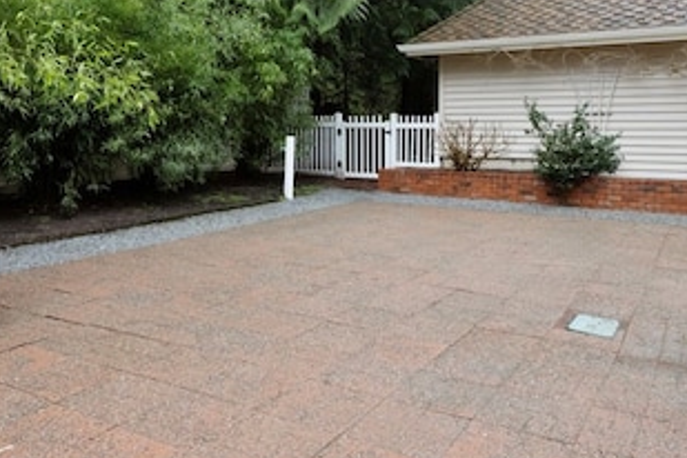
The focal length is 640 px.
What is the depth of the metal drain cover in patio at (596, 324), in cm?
357.8
